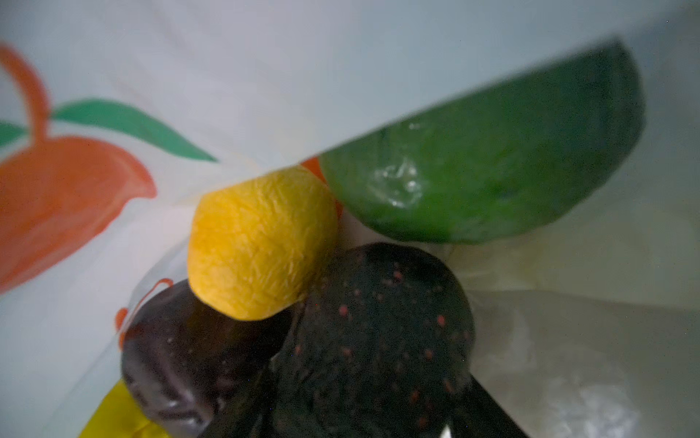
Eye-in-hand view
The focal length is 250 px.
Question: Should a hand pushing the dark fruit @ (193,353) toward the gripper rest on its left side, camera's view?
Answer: yes

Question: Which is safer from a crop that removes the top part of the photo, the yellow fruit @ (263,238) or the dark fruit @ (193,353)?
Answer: the dark fruit

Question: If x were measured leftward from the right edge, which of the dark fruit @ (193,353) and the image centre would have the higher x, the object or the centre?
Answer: the object

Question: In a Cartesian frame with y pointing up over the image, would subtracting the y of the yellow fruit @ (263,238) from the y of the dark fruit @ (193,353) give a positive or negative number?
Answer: negative

